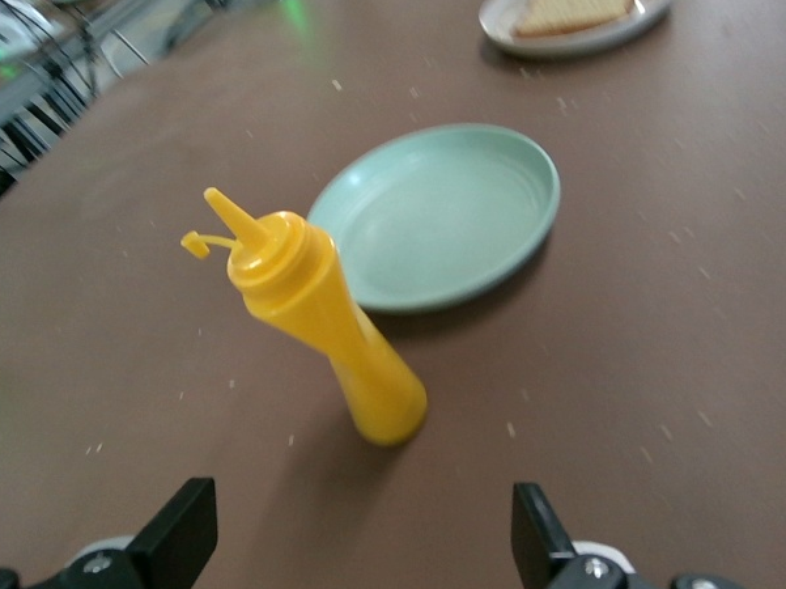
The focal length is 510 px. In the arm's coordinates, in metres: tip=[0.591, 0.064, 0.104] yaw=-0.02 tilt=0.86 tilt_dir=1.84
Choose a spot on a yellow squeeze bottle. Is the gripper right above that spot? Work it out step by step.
Yellow squeeze bottle: pixel (284, 266)
Going straight down, the gripper lands at: (450, 568)
Gap right in the picture ≈ -0.017 m
Gap up in the picture ≈ 0.068 m
Picture right, in the arm's axes = (cos(yaw), sin(yaw)) = (cos(-0.02), sin(-0.02)) = (1.000, -0.020)
Picture up, in the arm's axes = (-sin(yaw), cos(yaw)) = (0.020, 1.000)
Move = gap right × picture right + gap up × picture up = -0.017 × (1.000, -0.020) + 0.068 × (0.020, 1.000) = (-0.016, 0.068) m
Goal = tip + move = (0.591, 0.064) + (-0.016, 0.068) = (0.575, 0.132) m
Distance to move = √((-0.016)² + 0.068²) = 0.070 m
Lined up (within 0.02 m)? 0.070 ≥ 0.02, so no
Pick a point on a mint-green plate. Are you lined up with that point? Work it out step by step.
Mint-green plate: pixel (438, 214)
Going straight down, the gripper lands at: (450, 568)
Gap right in the picture ≈ 0.012 m (measured in the arm's xy plane; from this camera angle, the point appears left of the landing spot)
Gap up in the picture ≈ 0.255 m
Picture right, in the arm's axes = (cos(yaw), sin(yaw)) = (cos(-0.02), sin(-0.02)) = (1.000, -0.020)
Picture up, in the arm's axes = (-sin(yaw), cos(yaw)) = (0.020, 1.000)
Move = gap right × picture right + gap up × picture up = 0.012 × (1.000, -0.020) + 0.255 × (0.020, 1.000) = (0.017, 0.255) m
Goal = tip + move = (0.591, 0.064) + (0.017, 0.255) = (0.608, 0.319) m
Distance to move = √(0.017² + 0.255²) = 0.256 m
Lined up (within 0.02 m)? 0.256 ≥ 0.02, so no
